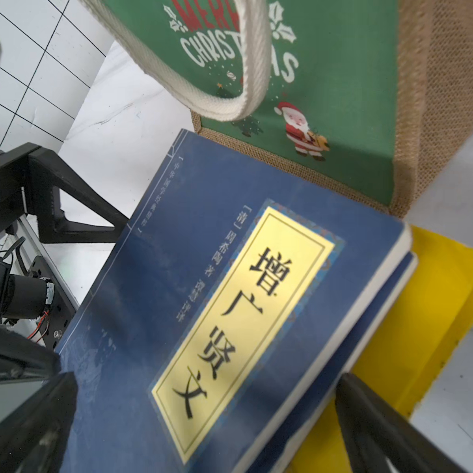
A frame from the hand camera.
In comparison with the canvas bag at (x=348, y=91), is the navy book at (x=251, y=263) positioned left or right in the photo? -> left
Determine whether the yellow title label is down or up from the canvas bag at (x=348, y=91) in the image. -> down
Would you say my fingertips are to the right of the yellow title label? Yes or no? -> no
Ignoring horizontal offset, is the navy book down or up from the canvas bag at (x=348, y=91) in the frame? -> down
